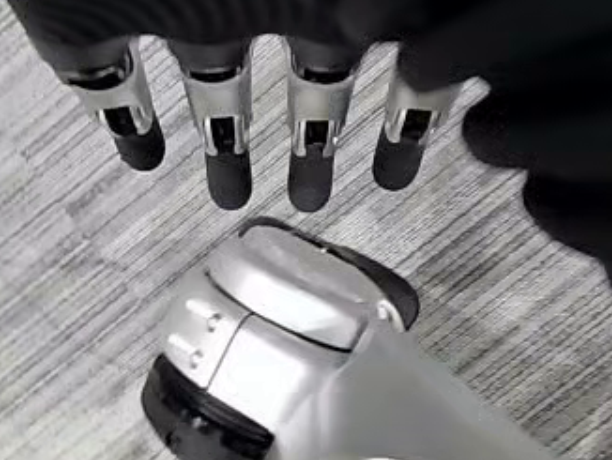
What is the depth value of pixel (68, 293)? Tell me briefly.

It's 53.4 cm away.

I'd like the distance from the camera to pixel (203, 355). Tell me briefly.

25.9 cm or so.

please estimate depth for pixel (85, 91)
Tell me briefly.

12.6 cm.

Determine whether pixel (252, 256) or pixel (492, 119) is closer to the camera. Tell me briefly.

Pixel (492, 119) is nearer the lens.

